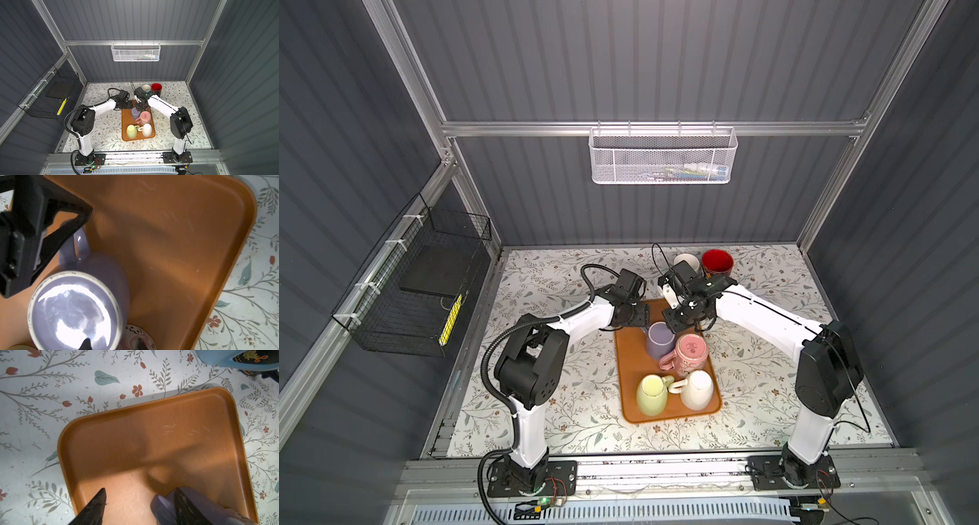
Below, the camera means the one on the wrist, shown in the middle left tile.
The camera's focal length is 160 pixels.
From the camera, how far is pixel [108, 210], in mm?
roughly 187 mm

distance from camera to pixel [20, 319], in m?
roughly 0.194 m

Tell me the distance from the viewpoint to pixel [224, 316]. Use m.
roughly 0.220 m

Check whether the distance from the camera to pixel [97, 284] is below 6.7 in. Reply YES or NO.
YES

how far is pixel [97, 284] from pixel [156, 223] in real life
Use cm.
roughly 11.5 cm

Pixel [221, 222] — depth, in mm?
roughly 201 mm

